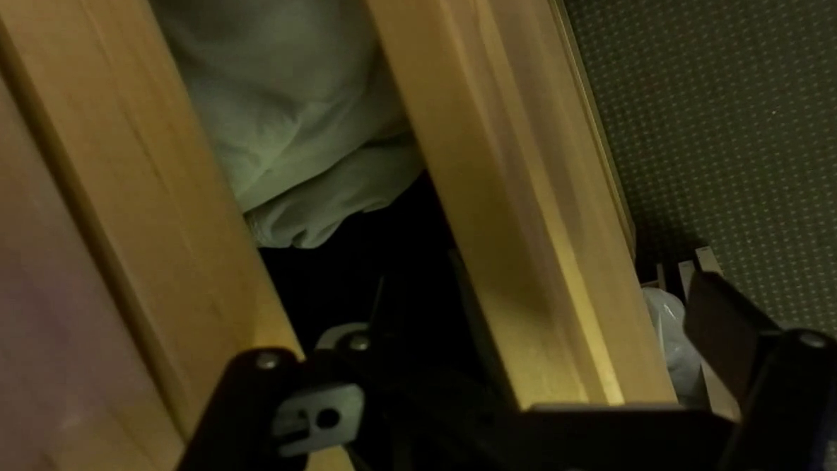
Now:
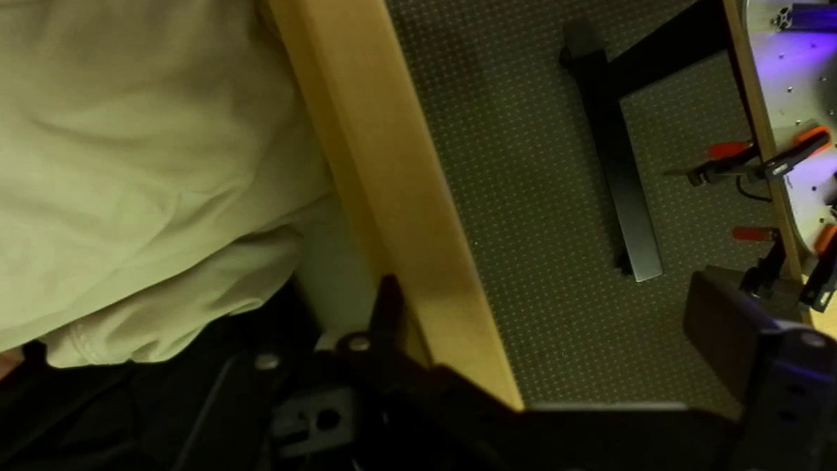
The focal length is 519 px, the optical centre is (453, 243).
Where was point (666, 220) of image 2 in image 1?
out of view
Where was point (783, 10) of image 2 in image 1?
out of view
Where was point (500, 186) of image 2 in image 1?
[817, 33]
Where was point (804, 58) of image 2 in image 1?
out of view
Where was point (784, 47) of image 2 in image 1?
out of view
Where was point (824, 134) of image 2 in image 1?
out of view
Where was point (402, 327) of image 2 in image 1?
on the gripper
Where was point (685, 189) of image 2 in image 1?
out of view
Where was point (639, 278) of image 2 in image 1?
out of view
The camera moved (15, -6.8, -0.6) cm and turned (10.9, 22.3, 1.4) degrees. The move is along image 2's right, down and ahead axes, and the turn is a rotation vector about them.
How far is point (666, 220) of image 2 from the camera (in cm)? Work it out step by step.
In image 1: out of view, so can't triangulate
Depth ~ 142.9 cm
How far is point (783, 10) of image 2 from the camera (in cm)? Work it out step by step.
In image 1: out of view, so can't triangulate
Depth ~ 59.1 cm
